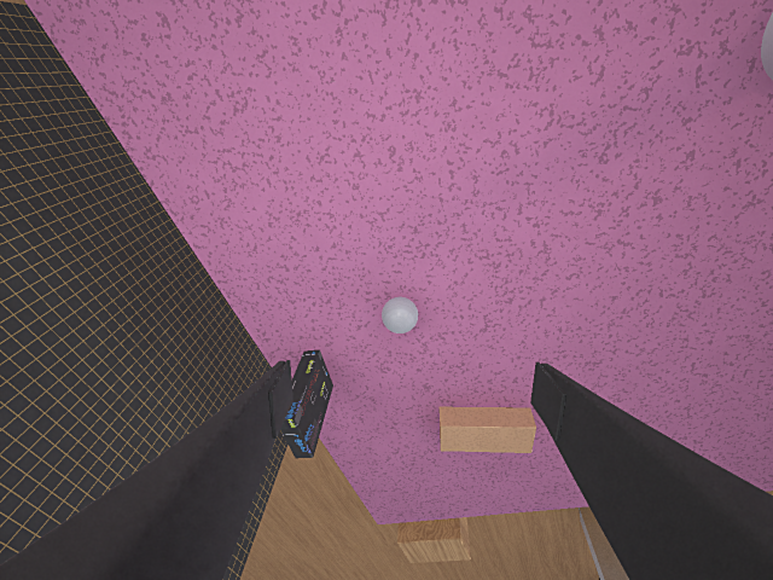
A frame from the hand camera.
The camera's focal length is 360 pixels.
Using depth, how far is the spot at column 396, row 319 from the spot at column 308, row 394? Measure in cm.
Approx. 14.5 centimetres
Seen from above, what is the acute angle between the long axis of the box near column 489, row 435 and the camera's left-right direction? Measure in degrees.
Approx. 5°
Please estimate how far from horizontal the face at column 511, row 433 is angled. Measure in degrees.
Approx. 2°
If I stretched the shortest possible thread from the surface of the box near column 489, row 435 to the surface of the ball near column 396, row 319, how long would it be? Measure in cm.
Approx. 16.5 centimetres
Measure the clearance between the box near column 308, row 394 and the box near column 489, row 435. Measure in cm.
Approx. 15.7 centimetres
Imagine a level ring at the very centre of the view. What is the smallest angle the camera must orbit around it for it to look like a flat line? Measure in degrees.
Approx. 58°
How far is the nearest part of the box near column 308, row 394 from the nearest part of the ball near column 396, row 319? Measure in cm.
Approx. 11.3 centimetres
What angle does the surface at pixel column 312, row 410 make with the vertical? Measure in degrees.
Approx. 0°
